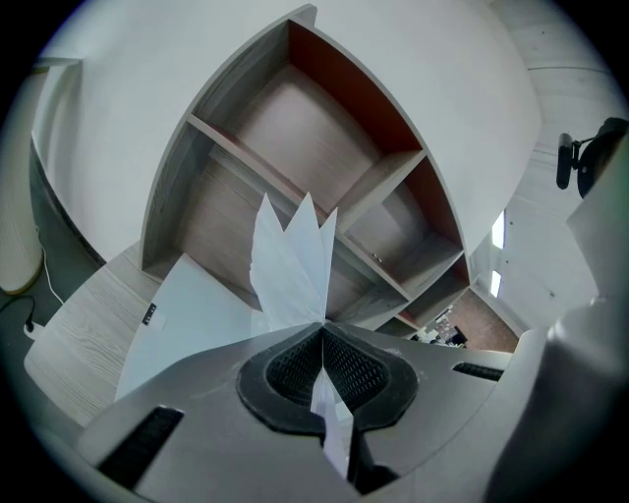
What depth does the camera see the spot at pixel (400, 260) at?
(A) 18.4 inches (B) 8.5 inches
(A) 18.4 inches
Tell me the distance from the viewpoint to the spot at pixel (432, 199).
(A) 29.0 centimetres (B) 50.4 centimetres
(A) 29.0 centimetres
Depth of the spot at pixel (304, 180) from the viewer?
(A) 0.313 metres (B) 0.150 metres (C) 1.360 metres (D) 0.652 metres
(A) 0.313 metres
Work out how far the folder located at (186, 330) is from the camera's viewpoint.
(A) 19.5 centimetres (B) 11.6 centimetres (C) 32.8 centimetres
(A) 19.5 centimetres
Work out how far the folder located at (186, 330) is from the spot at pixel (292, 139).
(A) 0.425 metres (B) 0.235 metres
(A) 0.425 metres
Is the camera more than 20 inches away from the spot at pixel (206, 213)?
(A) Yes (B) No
(B) No
